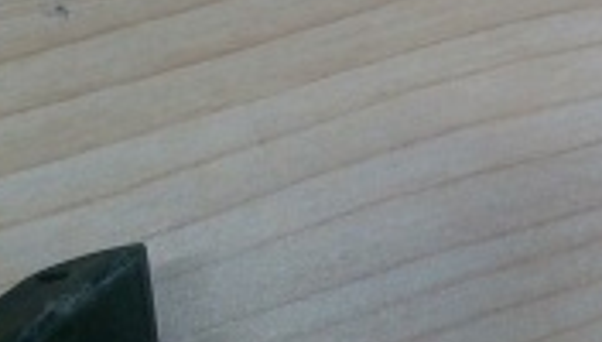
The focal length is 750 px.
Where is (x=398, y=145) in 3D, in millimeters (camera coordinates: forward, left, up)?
(117, -15, 4)

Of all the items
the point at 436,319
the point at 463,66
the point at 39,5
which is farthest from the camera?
the point at 39,5

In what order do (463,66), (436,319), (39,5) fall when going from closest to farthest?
1. (436,319)
2. (463,66)
3. (39,5)

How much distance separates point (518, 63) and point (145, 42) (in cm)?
6.3

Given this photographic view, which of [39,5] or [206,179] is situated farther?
[39,5]

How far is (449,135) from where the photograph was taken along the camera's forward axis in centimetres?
11.6

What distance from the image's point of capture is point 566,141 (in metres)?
0.11

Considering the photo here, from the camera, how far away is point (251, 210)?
11.5cm

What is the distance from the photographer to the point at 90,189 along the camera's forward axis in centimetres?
12.2

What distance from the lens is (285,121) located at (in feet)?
0.40

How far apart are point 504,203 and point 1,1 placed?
0.10m

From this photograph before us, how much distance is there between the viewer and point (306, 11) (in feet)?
0.44

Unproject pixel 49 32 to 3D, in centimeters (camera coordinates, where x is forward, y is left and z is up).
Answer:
(14.0, 4.1, 2.3)

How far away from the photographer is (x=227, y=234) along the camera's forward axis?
0.374 ft

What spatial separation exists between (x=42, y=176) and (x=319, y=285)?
48 mm

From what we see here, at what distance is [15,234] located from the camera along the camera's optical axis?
12.0 cm

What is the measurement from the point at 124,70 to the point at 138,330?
61mm

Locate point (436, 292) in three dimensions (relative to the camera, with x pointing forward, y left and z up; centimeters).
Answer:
(10.3, -1.9, -1.7)

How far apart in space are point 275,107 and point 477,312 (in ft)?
0.15

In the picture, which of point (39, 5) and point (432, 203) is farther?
point (39, 5)

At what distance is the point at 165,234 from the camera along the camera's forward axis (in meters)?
0.12

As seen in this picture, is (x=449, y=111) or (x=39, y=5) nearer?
(x=449, y=111)

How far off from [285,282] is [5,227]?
0.143 feet
